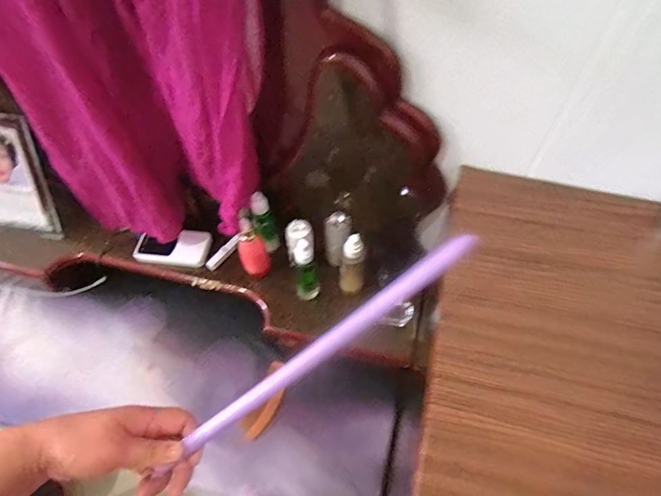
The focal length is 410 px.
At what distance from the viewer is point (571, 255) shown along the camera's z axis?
1.715 ft

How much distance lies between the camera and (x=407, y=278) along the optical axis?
1.166ft

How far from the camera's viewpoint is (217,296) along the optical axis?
2.885 feet

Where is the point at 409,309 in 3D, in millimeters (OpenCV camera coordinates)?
(136, 106, 705)

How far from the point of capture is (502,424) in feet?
1.339

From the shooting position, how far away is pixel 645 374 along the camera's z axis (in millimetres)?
430

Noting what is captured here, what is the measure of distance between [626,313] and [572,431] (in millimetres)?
165

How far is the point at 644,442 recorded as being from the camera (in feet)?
1.305

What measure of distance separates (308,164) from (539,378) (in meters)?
0.522

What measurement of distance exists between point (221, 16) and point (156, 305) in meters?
0.634

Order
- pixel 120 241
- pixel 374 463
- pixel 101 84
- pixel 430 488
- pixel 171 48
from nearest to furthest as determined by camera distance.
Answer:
1. pixel 430 488
2. pixel 171 48
3. pixel 101 84
4. pixel 374 463
5. pixel 120 241

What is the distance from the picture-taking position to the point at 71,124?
26.07 inches

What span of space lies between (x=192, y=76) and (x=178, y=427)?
40.8 cm

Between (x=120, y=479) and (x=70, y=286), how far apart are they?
2.596 feet

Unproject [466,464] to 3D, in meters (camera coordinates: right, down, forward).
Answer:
(0.130, 0.206, 0.390)

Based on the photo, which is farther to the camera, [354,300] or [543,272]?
[354,300]

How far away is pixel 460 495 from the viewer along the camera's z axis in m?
0.376

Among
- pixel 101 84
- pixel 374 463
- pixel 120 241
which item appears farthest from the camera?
pixel 120 241

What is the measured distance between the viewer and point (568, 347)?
44.7 centimetres

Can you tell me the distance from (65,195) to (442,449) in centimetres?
85.1

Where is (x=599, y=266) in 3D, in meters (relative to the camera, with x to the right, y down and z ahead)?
(0.338, 0.023, 0.515)

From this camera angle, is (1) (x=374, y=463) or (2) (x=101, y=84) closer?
(2) (x=101, y=84)
